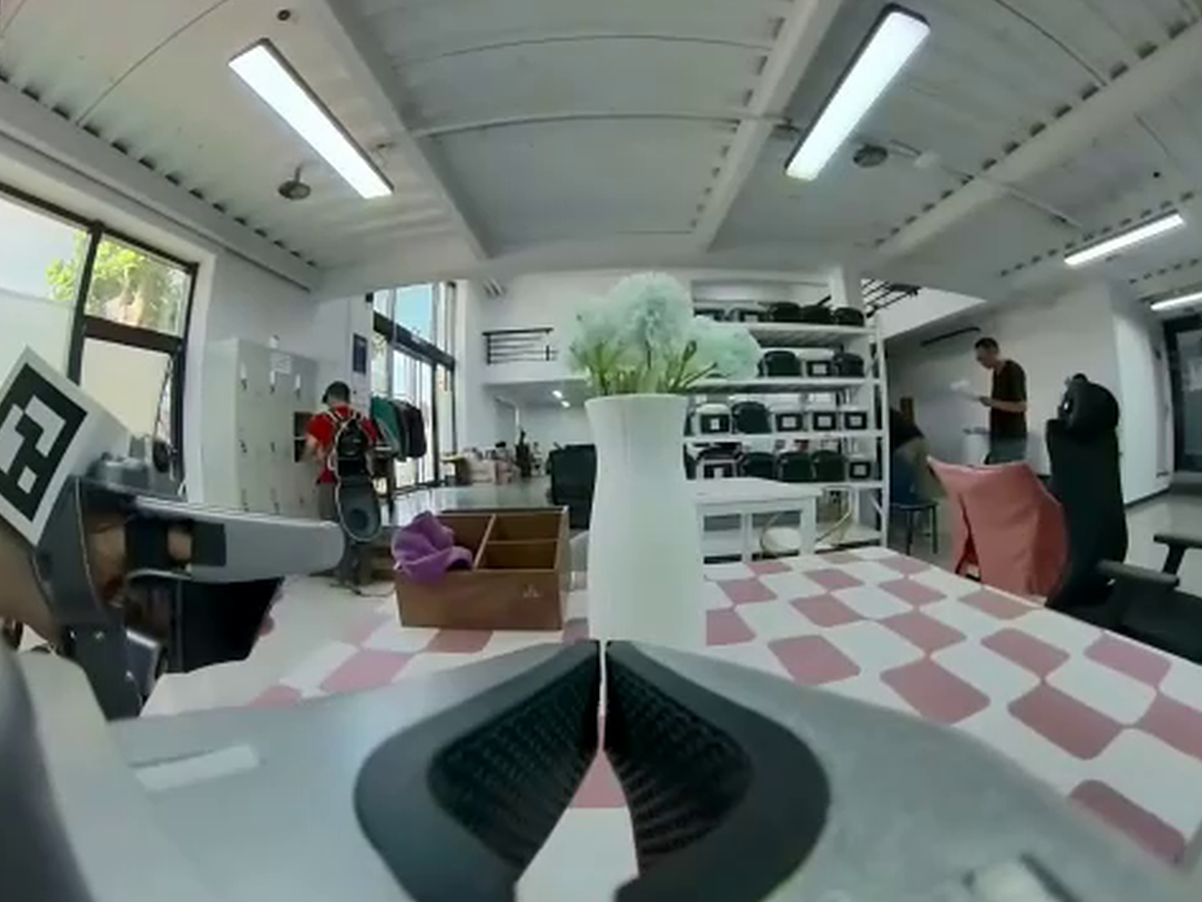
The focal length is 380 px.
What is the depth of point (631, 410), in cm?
25.9
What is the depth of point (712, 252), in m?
3.198
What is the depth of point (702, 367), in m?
0.268
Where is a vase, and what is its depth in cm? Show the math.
Location: (646, 567)
Edge pixels: (593, 520), (697, 520)
Apparent span = 697 - 593 = 104 px
Real span ~ 7.5 cm
Distance from the camera = focal length * real span / apparent span = 380 * 7.5 / 104 = 27.4 cm
